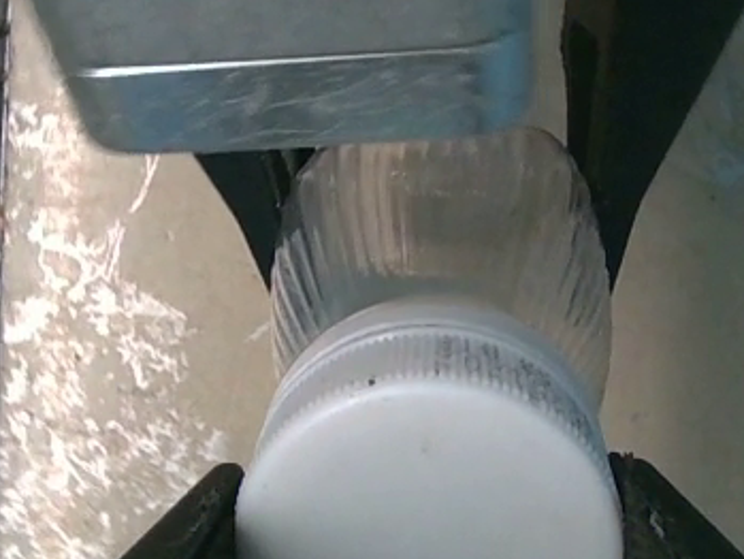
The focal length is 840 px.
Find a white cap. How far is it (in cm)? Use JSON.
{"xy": [429, 513], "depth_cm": 8.0}
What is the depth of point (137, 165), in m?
0.29
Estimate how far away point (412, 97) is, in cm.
6.9
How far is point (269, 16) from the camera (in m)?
0.06
